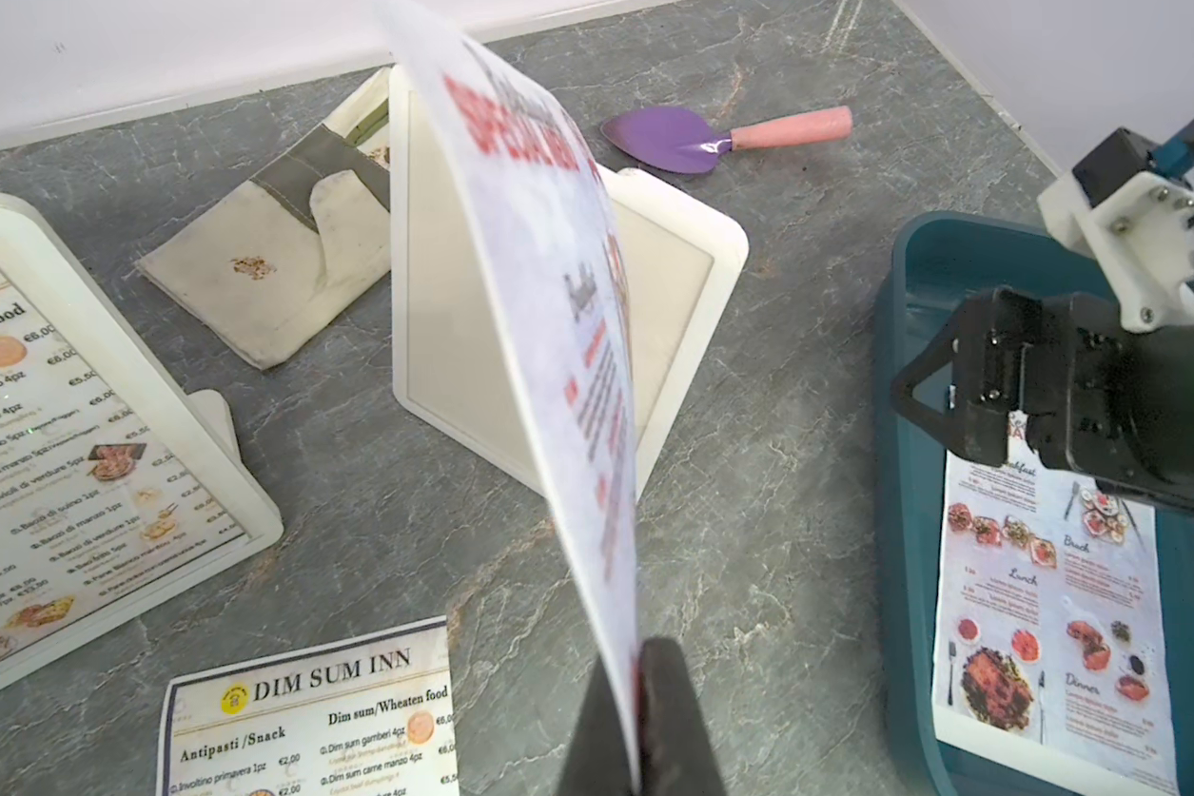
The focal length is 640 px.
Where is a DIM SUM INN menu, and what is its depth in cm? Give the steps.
Location: (307, 744)
Endpoints: (159, 757), (456, 757)
Size in pixels = 456 - 159 = 297 px
Actual size ≈ 14.5 cm
Distance = focal length * actual size / size in pixels = 640 * 14.5 / 297 = 31.2 cm
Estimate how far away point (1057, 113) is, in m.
0.647
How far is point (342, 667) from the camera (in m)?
0.342
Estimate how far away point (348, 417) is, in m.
0.413
